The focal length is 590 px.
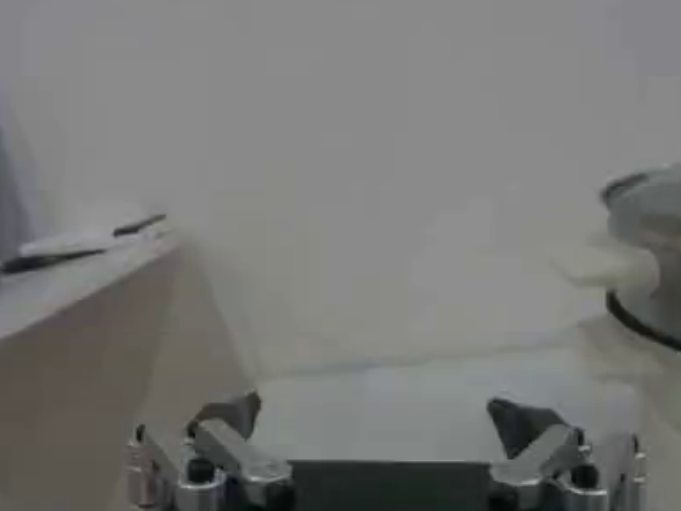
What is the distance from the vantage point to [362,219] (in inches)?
28.42

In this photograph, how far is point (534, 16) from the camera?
0.632 metres

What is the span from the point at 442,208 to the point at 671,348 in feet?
1.345

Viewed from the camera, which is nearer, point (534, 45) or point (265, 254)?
point (534, 45)

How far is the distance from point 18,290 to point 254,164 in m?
0.300

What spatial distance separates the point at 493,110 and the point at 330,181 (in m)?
0.208

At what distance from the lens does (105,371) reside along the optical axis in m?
0.816

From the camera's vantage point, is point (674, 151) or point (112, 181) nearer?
point (674, 151)

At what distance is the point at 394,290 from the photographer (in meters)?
0.735

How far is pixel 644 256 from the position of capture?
1.043 feet

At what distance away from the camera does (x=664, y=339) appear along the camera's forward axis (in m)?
0.318

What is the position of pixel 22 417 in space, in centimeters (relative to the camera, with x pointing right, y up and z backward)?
(-46.0, -23.4, -84.3)

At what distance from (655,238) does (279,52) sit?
50.9cm

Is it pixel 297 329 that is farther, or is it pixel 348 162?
pixel 297 329

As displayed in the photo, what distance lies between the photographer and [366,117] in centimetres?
69.2

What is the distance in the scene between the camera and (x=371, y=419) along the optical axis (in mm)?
621

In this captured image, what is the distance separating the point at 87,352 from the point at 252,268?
0.879 ft

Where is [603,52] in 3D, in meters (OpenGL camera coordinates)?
(0.284, 0.219, -0.626)

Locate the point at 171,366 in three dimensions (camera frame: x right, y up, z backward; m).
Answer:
(-0.234, -0.153, -0.810)

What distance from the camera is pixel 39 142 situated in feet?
2.507

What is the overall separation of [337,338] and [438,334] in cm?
13.1
